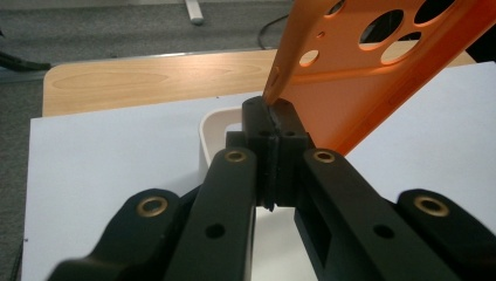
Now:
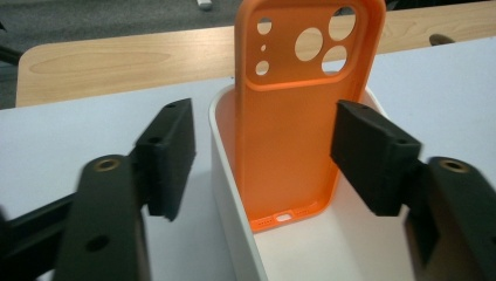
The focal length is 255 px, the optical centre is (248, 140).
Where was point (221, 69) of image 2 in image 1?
[209, 90]
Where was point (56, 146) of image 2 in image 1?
[79, 148]
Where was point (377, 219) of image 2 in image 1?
hidden
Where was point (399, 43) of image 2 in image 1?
hidden
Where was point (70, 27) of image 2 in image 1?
[66, 35]
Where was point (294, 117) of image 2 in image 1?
hidden
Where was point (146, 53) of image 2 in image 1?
[148, 74]
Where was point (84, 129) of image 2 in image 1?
[100, 135]
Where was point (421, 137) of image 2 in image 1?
[364, 149]
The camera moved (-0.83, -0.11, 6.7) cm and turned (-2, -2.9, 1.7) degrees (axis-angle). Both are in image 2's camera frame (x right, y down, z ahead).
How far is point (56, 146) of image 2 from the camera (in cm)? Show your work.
Same point in image 1: (79, 148)
Lens distortion: small
Without the rotation = (79, 148) rotated by (2, 2.9, -1.7) degrees = (97, 144)
Shift in x = 97 - 56 = 41 px
Pixels from centre = 97 - 248 = -151 px
Depth = (focal length × move right - pixels from centre × move ahead) / shift = (255 × (-0.83) - (-151) × 6.7) / 41 = (-211.65 - (-1011.7)) / 41 = 800.05 / 41 = 19.5 cm
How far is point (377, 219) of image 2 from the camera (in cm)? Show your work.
Same point in image 1: hidden, so can't triangulate
Depth ≈ 15.8 cm
